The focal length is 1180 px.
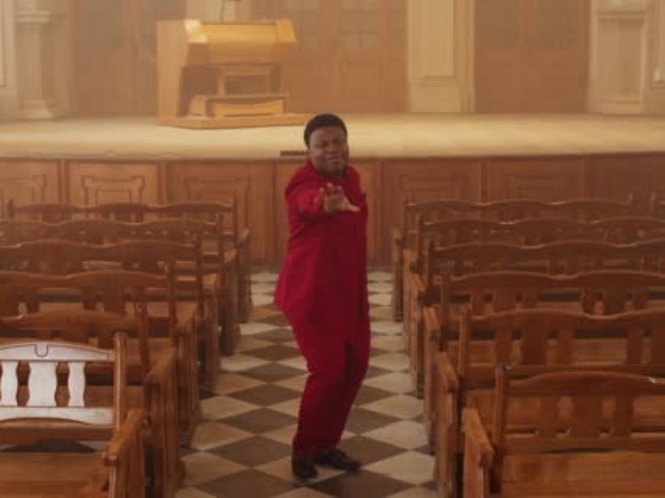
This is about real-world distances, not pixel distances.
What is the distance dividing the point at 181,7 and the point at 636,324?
453 inches

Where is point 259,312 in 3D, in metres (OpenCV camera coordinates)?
(-0.46, 0.39, 7.36)

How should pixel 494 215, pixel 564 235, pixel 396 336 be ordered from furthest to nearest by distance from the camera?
pixel 494 215 → pixel 396 336 → pixel 564 235

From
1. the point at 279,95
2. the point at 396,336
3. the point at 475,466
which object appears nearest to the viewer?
the point at 475,466

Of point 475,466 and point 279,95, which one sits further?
point 279,95

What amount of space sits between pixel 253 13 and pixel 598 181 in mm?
6402

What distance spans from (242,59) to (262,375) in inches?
235

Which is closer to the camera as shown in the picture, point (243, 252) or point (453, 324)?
point (453, 324)

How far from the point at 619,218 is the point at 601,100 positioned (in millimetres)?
8636

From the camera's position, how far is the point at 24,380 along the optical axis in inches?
158

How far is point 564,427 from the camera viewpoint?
351cm

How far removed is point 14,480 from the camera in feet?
10.9

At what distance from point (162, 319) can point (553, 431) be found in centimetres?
211

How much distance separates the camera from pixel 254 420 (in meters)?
5.20

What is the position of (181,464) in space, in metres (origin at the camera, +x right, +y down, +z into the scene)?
(-0.57, 0.82, 4.46)

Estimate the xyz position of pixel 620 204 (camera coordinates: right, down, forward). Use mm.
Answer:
(1496, -230, 6122)

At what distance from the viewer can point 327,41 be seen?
565 inches

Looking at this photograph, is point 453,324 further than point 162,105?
No

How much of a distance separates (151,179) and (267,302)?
5.48ft

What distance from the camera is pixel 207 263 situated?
20.3 feet

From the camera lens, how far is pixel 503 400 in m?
2.92

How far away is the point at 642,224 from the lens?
5.39 m

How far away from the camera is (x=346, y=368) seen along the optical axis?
4.38 m
